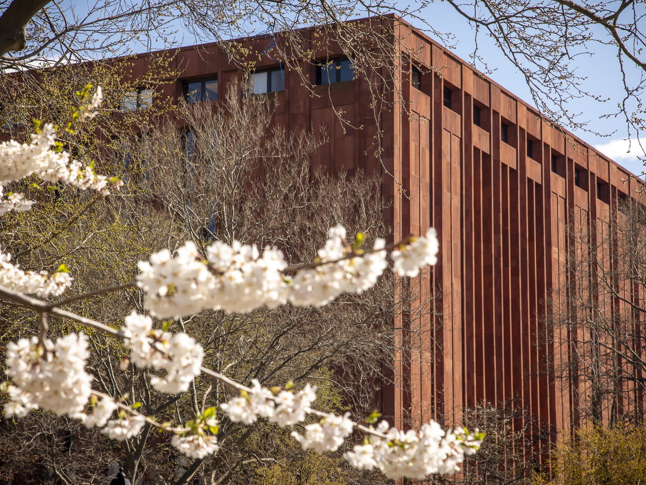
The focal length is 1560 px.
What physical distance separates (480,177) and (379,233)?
23802 millimetres

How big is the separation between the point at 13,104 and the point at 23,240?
4816 millimetres

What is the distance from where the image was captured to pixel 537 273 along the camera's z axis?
3026 inches

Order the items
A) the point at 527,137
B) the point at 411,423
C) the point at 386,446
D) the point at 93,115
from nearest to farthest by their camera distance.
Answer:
the point at 386,446
the point at 93,115
the point at 411,423
the point at 527,137

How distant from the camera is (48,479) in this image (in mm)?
45536

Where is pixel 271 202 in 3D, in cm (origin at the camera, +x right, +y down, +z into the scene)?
(-140, -108, 4264)

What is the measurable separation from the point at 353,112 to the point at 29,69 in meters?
39.8

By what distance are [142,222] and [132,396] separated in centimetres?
414

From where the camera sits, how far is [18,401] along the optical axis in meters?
7.27

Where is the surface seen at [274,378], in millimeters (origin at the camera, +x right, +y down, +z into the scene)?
(-1195, 3352, 38511)

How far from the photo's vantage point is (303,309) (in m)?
37.2

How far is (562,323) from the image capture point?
62236 mm

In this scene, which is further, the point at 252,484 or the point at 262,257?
the point at 252,484

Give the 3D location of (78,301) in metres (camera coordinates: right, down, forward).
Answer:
(-4.72, 1.14, 30.20)

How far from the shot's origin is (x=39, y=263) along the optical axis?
30.0 metres

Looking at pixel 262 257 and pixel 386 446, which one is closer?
pixel 262 257

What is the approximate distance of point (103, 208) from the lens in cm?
3570

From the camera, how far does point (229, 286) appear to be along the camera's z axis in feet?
20.0

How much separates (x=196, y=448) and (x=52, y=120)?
14.9 metres

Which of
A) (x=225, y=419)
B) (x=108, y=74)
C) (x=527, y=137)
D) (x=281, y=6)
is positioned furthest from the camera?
(x=527, y=137)

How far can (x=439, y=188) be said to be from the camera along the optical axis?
6284cm

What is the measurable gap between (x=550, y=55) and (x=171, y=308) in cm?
1125
